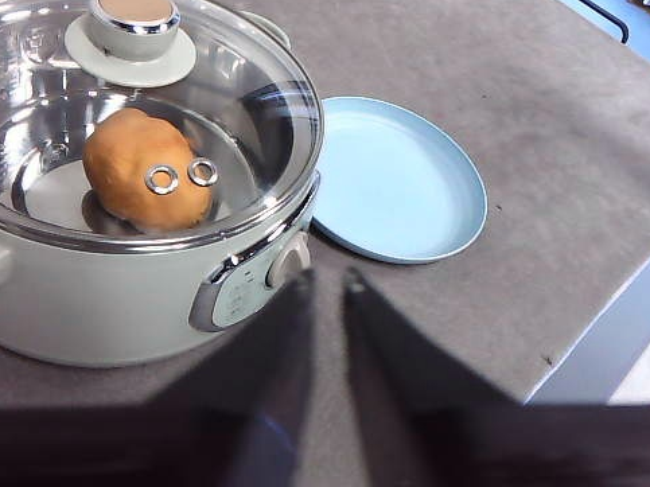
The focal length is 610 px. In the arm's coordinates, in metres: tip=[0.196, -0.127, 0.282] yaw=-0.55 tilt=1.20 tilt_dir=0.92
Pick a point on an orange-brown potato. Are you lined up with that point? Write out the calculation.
Orange-brown potato: at (128, 162)
Where the gripper would land if lowered vertically: below the image
Offset right in the image: about -0.082 m
Offset up in the image: about 0.201 m
Image right, in the arm's axes = (cos(yaw), sin(yaw)) = (cos(-0.55), sin(-0.55)) = (0.853, -0.523)
Image up, in the arm's axes = (-sin(yaw), cos(yaw)) = (0.523, 0.853)
Move = offset right * image right + offset up * image up = -0.082 * (0.853, -0.523) + 0.201 * (0.523, 0.853) = (0.035, 0.214) m
Goal = tip + move = (0.196, -0.127) + (0.035, 0.214) = (0.231, 0.087) m
Length of the move = sqrt(0.035^2 + 0.214^2) = 0.217 m
Lined up (within 0.02 m)? 0.217 >= 0.02, so no
